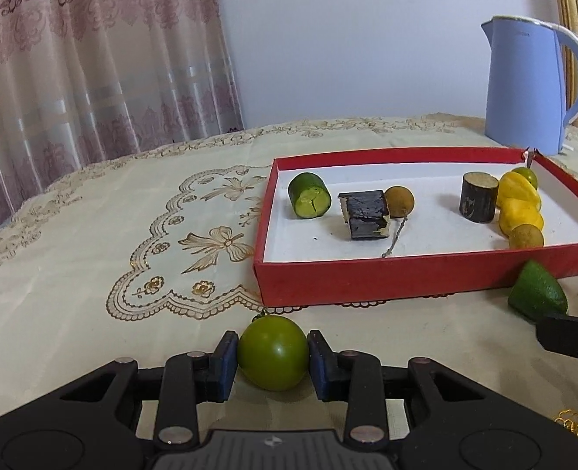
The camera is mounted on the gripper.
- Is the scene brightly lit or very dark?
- Brightly lit
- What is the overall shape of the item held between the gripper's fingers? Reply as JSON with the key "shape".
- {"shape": "round"}
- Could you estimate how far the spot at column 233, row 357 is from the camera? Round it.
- approx. 12 cm
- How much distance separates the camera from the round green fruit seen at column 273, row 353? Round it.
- approx. 13 cm
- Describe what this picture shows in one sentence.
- A black gripper holds a round green object over a table with a patterned cream cloth, near a red-rimmed white tray of assorted small items and a blue pitcher.
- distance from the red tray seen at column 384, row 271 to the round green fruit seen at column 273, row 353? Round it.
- approx. 8 cm
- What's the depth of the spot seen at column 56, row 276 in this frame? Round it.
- approx. 26 cm
